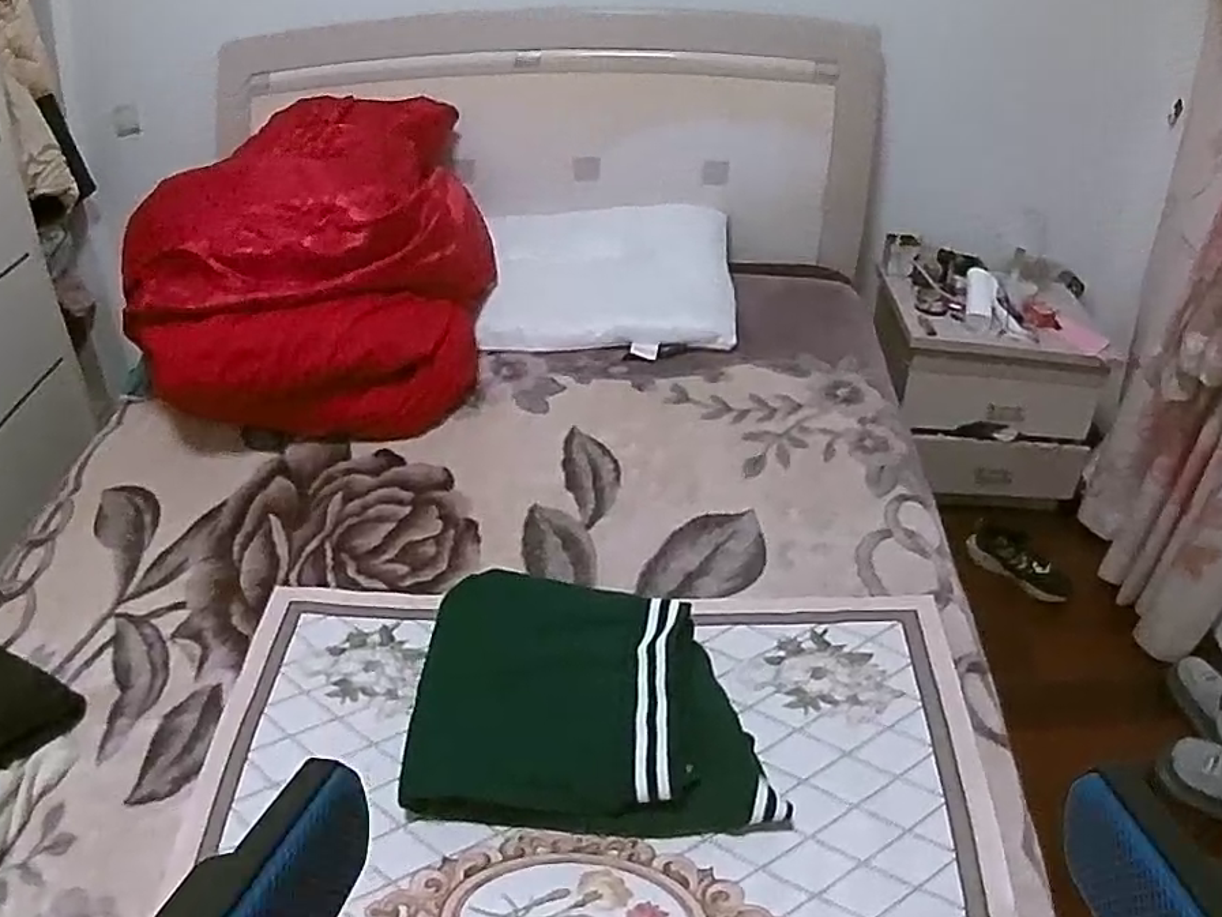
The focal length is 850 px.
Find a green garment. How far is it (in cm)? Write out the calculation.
Location: (519, 722)
Edges: (418, 690), (737, 719)
Size in pixels = sqrt((737 - 418)^2 + (719 - 690)^2) = 320 px
True size: about 39.1 cm
Distance = focal length * true size / size in pixels = 850 * 39.1 / 320 = 103.9 cm
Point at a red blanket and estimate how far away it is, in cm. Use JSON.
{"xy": [308, 280], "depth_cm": 125.1}
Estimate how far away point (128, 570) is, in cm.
109.9
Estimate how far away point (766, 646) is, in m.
1.089
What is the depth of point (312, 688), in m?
0.986
